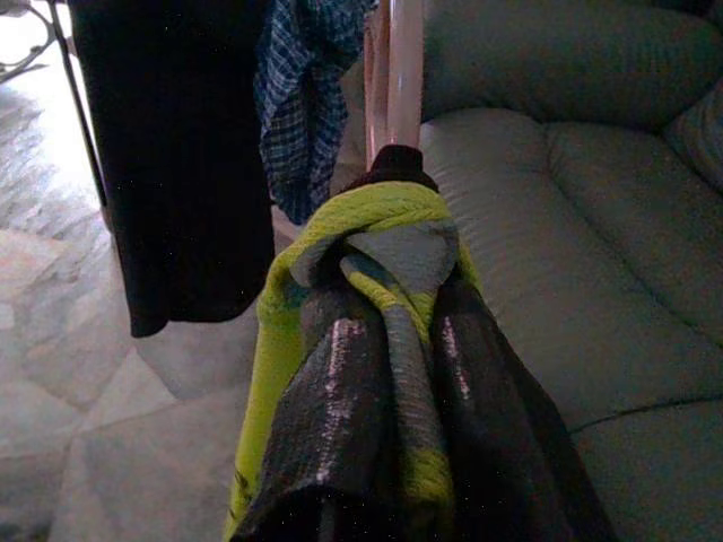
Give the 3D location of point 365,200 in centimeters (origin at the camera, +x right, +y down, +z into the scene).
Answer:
(0.1, -1.1, 7.8)

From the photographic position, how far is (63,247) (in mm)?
1182

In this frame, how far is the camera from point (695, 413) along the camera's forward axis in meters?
0.472

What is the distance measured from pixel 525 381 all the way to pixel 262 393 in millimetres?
68

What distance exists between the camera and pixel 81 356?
0.958 metres

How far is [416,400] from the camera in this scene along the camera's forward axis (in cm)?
6.0

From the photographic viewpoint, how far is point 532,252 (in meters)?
0.597

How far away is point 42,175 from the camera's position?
54.84 inches

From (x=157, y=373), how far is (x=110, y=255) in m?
0.406

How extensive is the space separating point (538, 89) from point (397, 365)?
0.938 meters

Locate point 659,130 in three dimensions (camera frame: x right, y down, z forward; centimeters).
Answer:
(62.1, -28.6, 94.9)

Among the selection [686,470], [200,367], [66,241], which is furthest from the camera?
[66,241]

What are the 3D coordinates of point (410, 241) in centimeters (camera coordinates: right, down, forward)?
(0.8, -0.4, 7.7)

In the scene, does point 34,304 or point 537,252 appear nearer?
point 537,252

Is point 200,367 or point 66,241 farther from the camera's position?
point 66,241

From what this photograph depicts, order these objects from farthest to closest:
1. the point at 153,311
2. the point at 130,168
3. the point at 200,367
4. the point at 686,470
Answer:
the point at 200,367 > the point at 153,311 > the point at 130,168 > the point at 686,470

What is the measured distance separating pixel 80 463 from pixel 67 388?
16.4 centimetres

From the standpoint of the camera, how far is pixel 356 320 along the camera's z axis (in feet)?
0.216

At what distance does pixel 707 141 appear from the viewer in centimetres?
86.9

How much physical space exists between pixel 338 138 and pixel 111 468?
0.704 meters

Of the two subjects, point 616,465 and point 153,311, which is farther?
point 153,311

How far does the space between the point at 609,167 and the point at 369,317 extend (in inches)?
35.24

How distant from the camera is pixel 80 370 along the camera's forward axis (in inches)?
36.83
